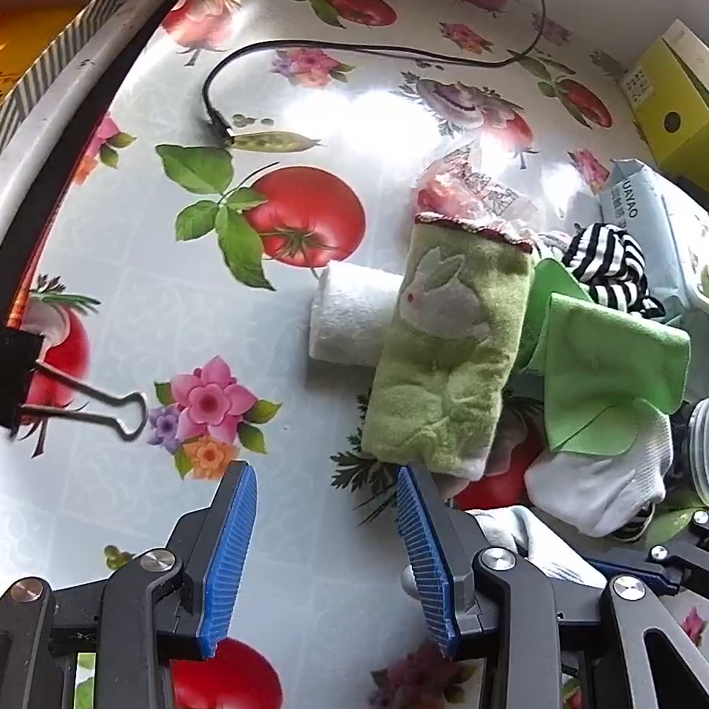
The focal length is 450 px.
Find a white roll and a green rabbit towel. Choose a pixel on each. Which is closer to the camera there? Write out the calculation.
White roll: pixel (355, 300), depth ≈ 20.9 cm
Green rabbit towel: pixel (449, 353), depth ≈ 18.6 cm
Comparison: 18.6 < 20.9
Answer: green rabbit towel
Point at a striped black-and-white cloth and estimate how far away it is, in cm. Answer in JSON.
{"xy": [604, 257], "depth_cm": 20.4}
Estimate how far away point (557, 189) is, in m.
0.291
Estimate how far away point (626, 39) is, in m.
0.359
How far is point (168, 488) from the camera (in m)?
0.191
